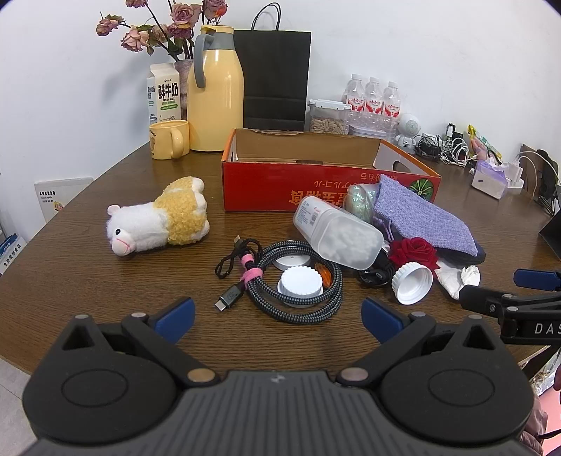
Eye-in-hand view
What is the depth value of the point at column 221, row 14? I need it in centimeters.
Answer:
42.7 cm.
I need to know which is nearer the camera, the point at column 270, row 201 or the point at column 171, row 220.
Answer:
The point at column 171, row 220.
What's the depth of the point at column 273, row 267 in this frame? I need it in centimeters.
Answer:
26.4 cm.
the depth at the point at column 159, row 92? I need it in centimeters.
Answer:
55.0 cm.
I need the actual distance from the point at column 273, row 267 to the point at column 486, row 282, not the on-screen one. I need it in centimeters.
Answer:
27.3 cm.
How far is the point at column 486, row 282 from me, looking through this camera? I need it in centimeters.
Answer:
25.4 cm.
